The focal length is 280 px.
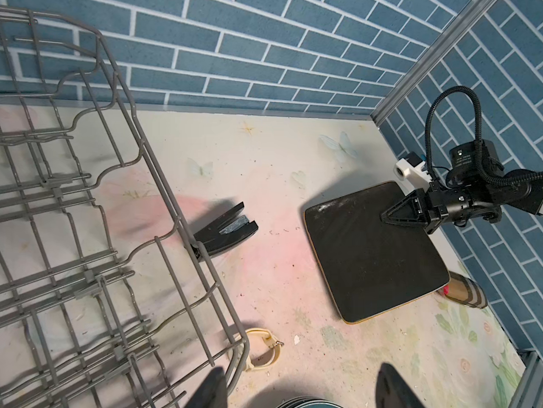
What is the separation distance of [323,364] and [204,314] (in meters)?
0.18

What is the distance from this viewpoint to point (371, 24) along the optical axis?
57.4 centimetres

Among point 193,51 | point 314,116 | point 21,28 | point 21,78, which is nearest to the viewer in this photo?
point 21,28

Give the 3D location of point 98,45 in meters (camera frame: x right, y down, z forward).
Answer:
(-0.212, -0.184, 0.385)

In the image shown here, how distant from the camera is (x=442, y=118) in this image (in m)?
0.74

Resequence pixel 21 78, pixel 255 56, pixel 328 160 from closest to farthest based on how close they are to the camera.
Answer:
1. pixel 21 78
2. pixel 255 56
3. pixel 328 160

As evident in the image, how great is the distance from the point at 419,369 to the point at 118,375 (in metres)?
0.45

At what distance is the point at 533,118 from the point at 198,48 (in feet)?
2.34

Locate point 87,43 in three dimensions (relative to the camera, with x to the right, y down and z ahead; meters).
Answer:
(-0.234, -0.193, 0.398)

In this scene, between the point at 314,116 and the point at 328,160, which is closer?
the point at 328,160

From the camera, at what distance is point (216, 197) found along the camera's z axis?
456 mm

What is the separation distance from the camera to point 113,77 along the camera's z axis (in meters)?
0.42

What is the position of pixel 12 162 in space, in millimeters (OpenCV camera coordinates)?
(-292, -45, 361)

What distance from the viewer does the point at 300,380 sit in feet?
1.24

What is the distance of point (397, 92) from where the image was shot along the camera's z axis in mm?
824

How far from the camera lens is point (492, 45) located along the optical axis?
627 millimetres

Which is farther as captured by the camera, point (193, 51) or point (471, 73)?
point (471, 73)

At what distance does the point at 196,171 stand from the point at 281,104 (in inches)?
12.00

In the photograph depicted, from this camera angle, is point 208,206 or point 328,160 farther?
point 328,160

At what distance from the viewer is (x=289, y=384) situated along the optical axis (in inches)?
14.54

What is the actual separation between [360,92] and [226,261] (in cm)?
59.5

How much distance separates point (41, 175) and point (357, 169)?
56.0cm

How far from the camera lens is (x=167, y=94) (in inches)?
20.51
